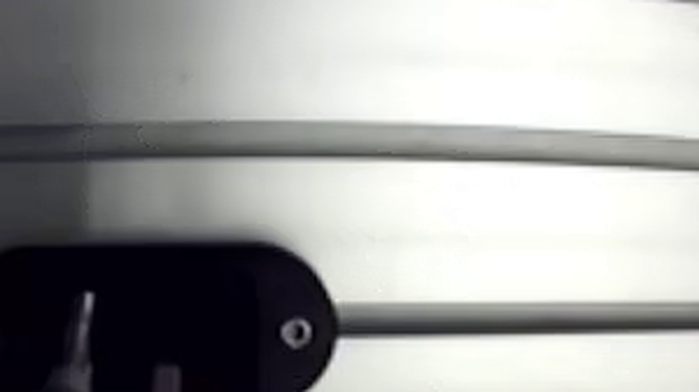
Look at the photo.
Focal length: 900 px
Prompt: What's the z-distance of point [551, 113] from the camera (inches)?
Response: 9.8 inches

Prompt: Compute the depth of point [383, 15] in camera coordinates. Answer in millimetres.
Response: 236 millimetres

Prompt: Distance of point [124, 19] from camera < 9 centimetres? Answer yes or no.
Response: No

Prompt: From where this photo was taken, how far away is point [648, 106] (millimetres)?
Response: 253 millimetres

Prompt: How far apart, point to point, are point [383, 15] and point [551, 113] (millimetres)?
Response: 55 millimetres

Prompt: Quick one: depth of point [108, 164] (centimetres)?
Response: 23.1 centimetres

